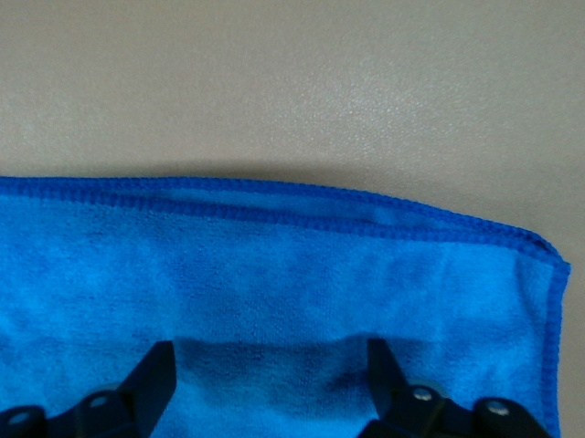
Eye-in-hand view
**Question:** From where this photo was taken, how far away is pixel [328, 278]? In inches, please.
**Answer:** 5.8

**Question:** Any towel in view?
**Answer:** Yes

